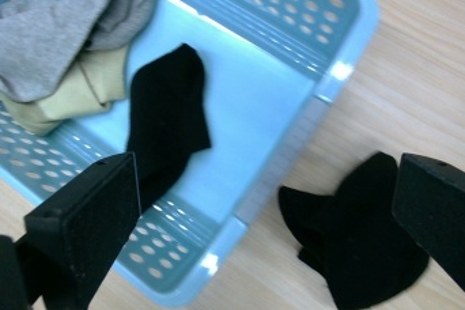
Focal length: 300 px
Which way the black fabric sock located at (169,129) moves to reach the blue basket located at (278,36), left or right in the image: right.
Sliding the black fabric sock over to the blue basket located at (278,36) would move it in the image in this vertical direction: up.
